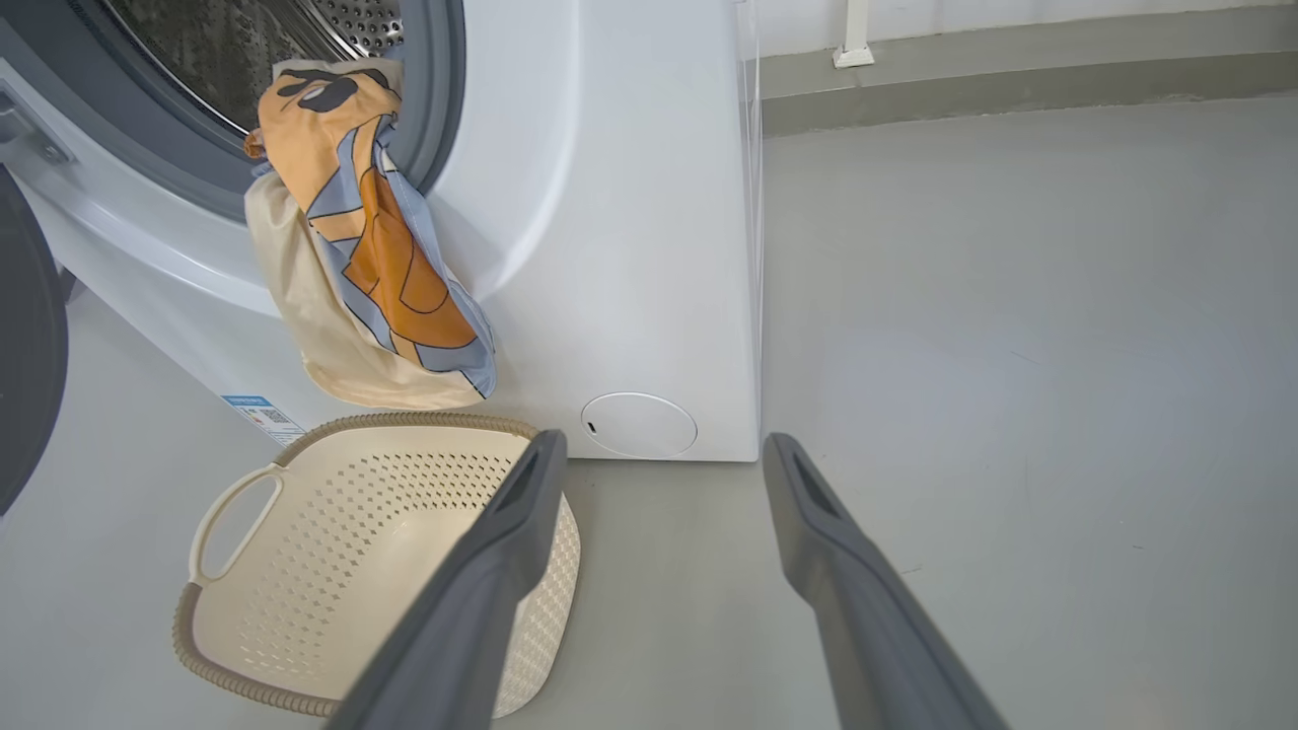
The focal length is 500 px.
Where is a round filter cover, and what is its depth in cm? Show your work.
Position in the image: (640, 424)
Edges: (583, 422), (697, 429)
Size in the image = √((697 - 583)² + (429 - 422)²) = 114 px
Actual size ≈ 10.3 cm
Depth = focal length · actual size / size in the image = 500 · 10.3 / 114 = 45.2 cm
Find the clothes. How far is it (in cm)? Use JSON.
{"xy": [365, 253], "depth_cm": 31.8}
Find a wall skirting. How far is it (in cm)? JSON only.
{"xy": [1014, 70], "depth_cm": 82.0}
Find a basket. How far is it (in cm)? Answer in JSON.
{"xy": [335, 568], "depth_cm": 46.6}
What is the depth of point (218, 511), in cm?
38.5
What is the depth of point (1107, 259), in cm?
57.3
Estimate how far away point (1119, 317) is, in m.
0.510
